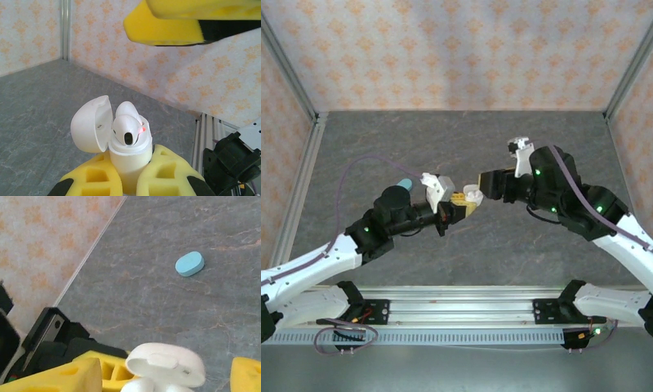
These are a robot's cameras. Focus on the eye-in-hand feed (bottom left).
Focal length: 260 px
**narrower than 5 in, the teal case at (189, 264)?**
yes

**What's the z-distance of the teal case at (189, 264) from the camera? Reply in plain English.**
Close to 20.6 in.

